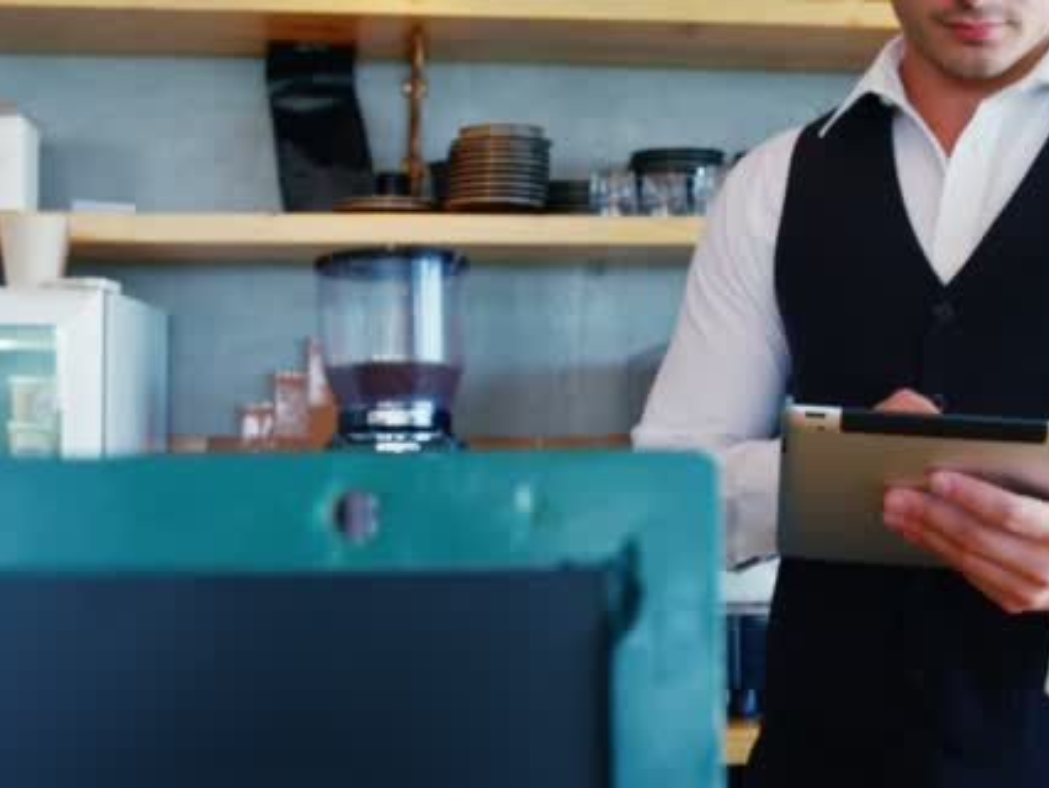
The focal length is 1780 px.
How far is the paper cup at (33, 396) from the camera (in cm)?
264.6
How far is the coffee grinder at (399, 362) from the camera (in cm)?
290.2
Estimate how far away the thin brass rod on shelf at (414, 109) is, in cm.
292.6
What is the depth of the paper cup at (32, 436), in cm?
263.3
